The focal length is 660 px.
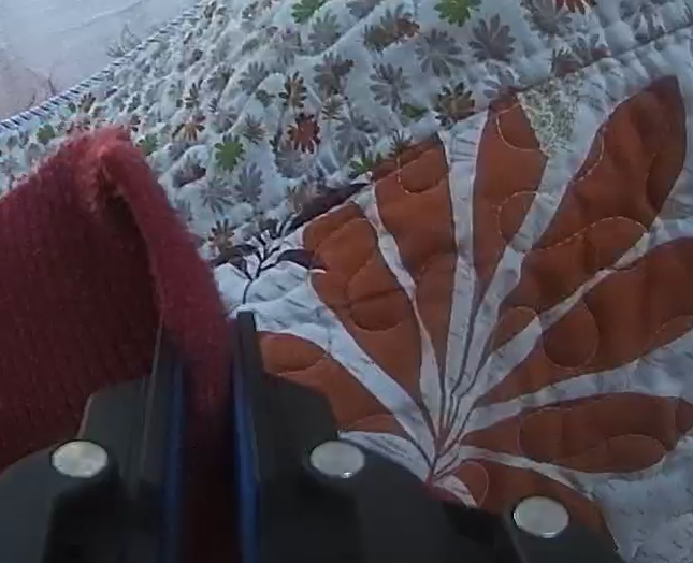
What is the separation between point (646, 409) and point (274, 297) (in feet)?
0.38

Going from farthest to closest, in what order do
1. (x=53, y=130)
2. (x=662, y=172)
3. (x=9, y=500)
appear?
(x=53, y=130), (x=662, y=172), (x=9, y=500)

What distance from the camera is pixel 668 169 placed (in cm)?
16.1

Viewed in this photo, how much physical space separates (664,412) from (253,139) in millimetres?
158

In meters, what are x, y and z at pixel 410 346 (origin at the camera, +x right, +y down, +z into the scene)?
(0.017, 0.017, 0.176)

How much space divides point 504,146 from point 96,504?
139 mm

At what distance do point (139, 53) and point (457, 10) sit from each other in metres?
0.20

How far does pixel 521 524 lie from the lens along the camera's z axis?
7.5 cm

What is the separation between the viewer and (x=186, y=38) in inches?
11.17

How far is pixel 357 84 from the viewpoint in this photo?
196mm

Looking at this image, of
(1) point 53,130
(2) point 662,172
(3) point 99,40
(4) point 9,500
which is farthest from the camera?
(3) point 99,40

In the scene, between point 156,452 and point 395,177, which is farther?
point 395,177

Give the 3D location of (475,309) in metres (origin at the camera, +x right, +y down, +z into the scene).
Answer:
(0.035, 0.008, 0.175)

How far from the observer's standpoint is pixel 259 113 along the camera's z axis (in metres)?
0.22

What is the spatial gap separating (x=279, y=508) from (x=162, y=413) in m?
0.02

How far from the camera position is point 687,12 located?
154 mm

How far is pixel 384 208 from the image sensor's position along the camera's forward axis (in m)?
0.19

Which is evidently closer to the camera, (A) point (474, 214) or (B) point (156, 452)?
(B) point (156, 452)

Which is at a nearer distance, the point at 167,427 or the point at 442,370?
the point at 167,427

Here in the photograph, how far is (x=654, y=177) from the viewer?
0.16m

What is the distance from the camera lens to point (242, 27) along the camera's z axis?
0.767ft

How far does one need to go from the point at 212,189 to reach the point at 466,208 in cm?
9.8

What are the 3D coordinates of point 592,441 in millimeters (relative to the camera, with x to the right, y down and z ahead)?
(71, 47, 176)
